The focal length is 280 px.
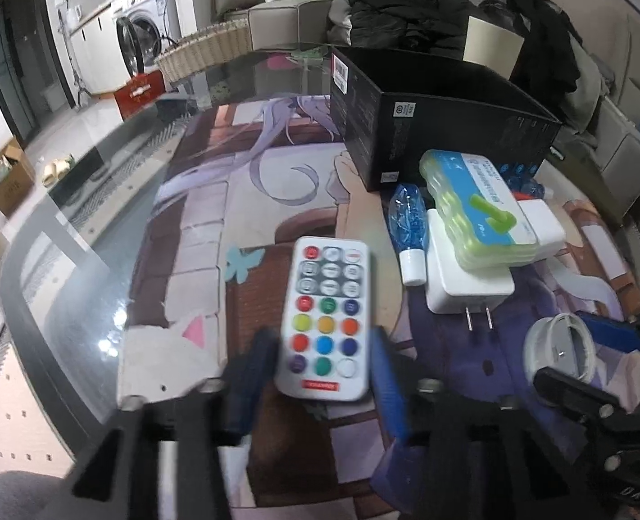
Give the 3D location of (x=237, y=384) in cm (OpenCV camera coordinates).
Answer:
(-2.6, 4.0, 7.9)

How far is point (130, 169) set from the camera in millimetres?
212

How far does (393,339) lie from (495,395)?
0.064 metres

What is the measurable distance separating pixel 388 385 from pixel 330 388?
34 millimetres

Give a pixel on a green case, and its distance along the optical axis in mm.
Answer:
[477, 205], 122 mm

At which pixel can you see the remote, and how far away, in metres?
(326, 315), 0.127 metres

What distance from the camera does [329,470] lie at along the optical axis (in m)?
0.093

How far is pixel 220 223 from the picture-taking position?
0.545ft

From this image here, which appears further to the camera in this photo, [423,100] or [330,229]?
[330,229]

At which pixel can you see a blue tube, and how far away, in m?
[409, 228], 0.135 m

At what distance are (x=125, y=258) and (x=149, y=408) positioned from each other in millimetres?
125

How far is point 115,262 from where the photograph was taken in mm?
151

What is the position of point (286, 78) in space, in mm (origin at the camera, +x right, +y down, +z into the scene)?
(-48, -256, 328)

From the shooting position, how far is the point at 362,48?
0.184m

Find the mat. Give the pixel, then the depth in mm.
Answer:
(197, 214), 171 mm

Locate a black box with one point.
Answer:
(436, 110)

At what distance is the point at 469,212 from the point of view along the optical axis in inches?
4.67

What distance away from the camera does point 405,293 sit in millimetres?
140

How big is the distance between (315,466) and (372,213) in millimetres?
145

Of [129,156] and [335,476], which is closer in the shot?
[335,476]

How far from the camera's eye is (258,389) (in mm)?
84

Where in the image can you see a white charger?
[468,277]

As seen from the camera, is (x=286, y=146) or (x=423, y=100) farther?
(x=286, y=146)
